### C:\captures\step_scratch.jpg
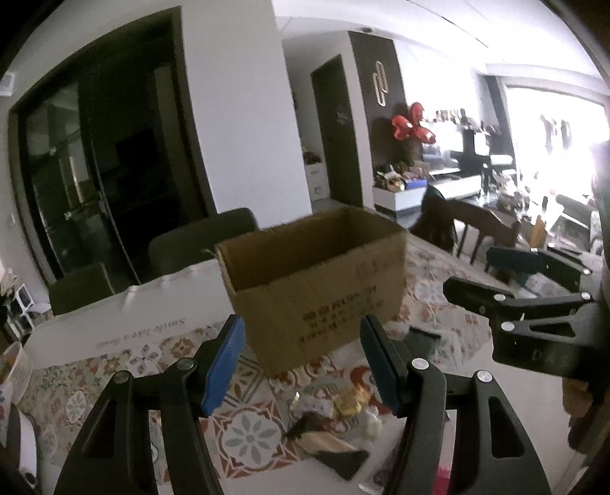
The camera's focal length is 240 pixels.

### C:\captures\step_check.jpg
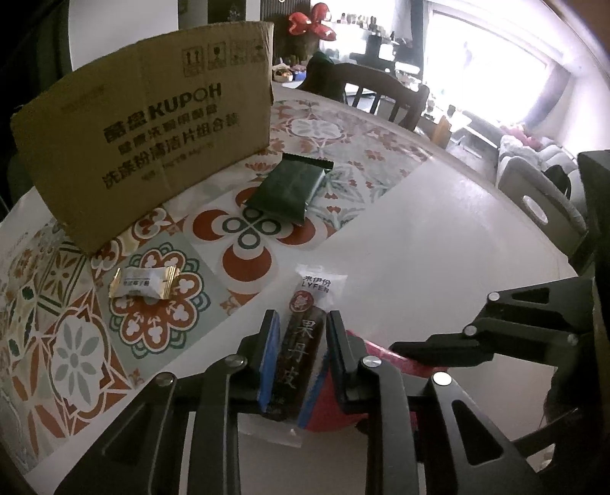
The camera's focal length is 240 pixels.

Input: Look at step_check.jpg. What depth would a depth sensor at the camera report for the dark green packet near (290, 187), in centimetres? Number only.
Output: 19.0
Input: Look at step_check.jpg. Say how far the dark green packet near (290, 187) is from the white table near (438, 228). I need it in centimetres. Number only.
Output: 14.1
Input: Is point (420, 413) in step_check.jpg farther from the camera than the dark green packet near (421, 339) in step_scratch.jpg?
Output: nope
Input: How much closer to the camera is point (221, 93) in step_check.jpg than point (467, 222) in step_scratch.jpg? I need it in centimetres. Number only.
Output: 40.4
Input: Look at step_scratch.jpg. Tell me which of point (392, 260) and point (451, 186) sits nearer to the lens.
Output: point (392, 260)
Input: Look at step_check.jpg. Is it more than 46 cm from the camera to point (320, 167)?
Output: nope
